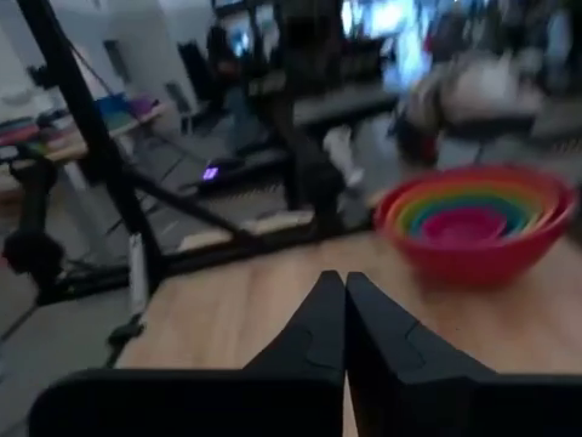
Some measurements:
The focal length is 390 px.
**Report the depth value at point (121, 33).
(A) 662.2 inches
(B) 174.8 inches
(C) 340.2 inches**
(B) 174.8 inches

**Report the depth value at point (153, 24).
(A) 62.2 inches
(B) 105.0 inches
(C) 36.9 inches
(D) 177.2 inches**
(D) 177.2 inches

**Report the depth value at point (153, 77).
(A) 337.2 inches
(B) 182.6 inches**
(B) 182.6 inches

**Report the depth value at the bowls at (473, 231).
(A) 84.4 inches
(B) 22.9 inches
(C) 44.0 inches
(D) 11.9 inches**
(B) 22.9 inches

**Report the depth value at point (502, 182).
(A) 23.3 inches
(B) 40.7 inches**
(A) 23.3 inches

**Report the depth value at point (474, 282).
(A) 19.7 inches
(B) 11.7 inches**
(A) 19.7 inches

